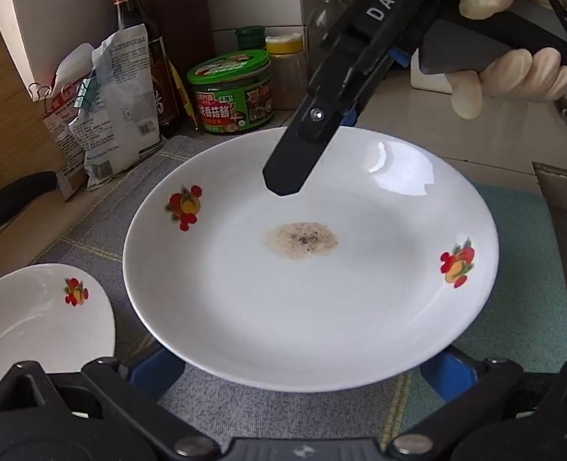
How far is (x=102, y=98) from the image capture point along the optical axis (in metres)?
0.359

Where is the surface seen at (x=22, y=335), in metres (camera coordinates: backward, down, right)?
(-0.224, 0.076, -0.200)

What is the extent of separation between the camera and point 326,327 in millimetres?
154

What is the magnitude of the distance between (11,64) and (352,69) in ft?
1.154

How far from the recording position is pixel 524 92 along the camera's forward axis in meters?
0.170

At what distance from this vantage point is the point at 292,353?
14.4cm

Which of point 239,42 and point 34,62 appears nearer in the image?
point 34,62

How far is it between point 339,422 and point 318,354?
0.198 feet

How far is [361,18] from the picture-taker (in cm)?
11.8

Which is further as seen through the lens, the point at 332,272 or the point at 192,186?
the point at 192,186

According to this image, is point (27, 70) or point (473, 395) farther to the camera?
point (27, 70)

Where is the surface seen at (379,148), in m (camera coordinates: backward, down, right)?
(-0.218, -0.050, 0.058)

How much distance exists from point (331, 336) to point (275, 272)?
45 mm

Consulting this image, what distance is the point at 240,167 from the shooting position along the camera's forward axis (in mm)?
226

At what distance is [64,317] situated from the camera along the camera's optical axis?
0.765 feet

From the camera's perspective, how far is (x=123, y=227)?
0.321 m

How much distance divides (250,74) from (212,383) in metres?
0.334

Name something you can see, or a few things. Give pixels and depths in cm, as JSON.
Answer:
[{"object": "sauce bottle", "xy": [162, 82], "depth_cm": 42.1}]
